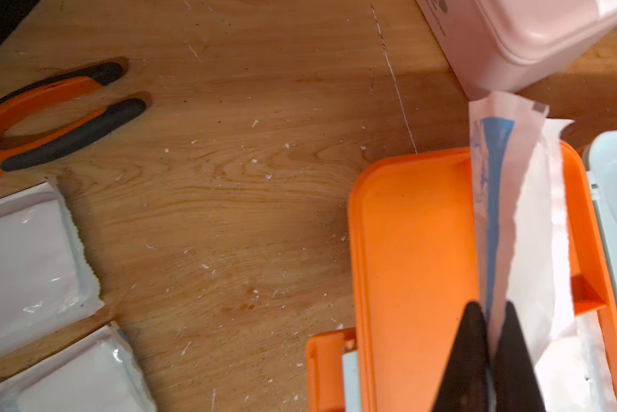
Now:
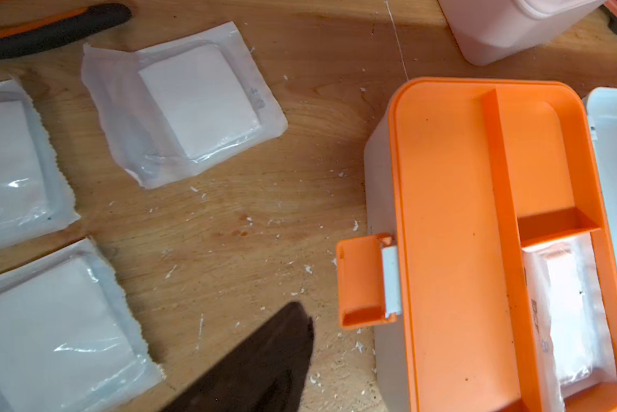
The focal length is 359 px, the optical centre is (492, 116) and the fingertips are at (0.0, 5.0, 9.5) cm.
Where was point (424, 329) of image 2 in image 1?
out of view
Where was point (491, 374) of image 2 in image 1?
out of view
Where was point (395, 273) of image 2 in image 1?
[357, 382]
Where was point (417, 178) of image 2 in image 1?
[384, 268]
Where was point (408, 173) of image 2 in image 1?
[373, 263]
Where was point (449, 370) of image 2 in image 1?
out of view
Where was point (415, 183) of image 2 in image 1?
[382, 274]
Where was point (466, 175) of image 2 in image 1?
[442, 256]
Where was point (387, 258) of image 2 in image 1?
[348, 366]
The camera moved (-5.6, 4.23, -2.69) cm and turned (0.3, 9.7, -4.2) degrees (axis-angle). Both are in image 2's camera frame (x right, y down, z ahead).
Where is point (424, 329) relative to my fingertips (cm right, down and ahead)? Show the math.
In image 1: out of view, so can't triangulate
Depth by eye ≈ 21.5 cm
Right of the camera ≈ -4.1 cm
Down from the camera ≈ 11.9 cm
Offset = (right, down, depth) − fingertips = (-4.1, 11.9, 21.5) − (0.0, 5.0, 9.5) = (-4.1, 6.9, 12.0) cm
Between the fingers? no
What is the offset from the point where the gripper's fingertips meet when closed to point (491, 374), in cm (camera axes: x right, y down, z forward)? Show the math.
In image 1: out of view, so can't triangulate
Depth by eye ≈ 22.8 cm
Right of the camera ≈ -0.1 cm
Down from the camera ≈ 15.4 cm
Offset = (right, down, depth) − fingertips = (-0.1, 15.4, 22.8) − (0.0, 5.0, 9.5) = (-0.1, 10.4, 13.3) cm
Between the fingers? no
